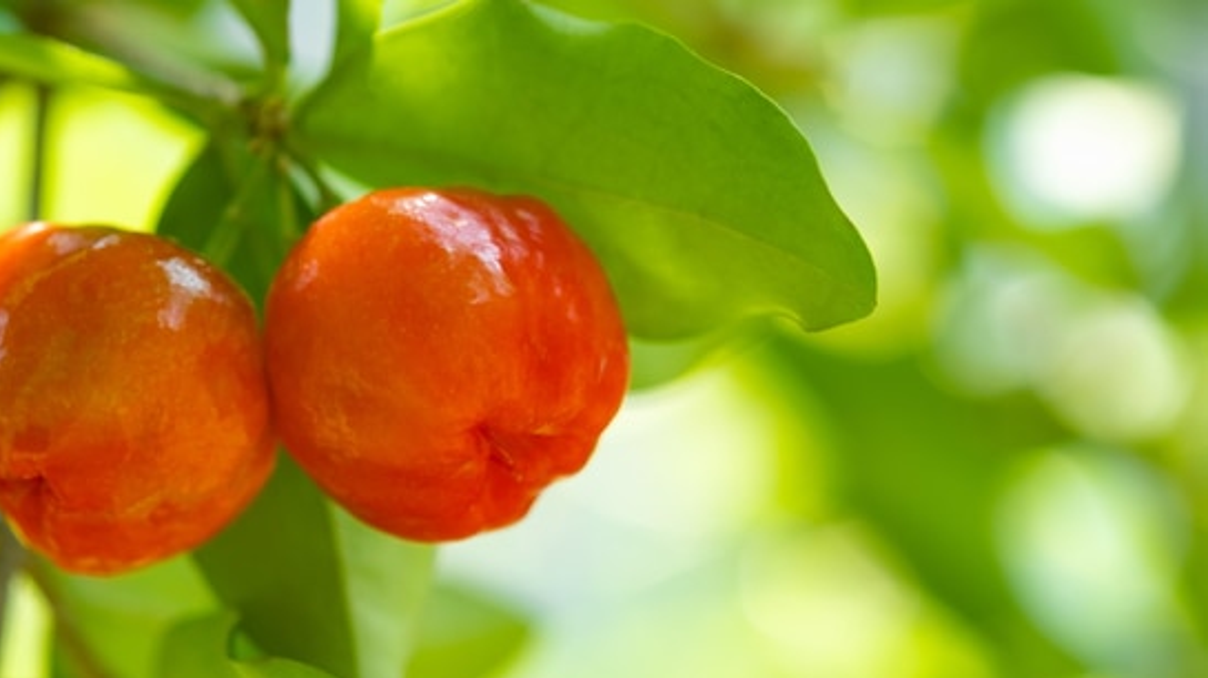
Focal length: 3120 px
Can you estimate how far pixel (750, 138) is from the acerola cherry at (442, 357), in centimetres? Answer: 2.3cm
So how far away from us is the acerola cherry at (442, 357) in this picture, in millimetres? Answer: 187mm
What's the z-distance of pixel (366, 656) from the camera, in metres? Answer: 0.214m
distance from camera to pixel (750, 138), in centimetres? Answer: 19.0cm
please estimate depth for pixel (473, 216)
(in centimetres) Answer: 19.0cm
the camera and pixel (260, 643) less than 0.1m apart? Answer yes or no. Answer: No
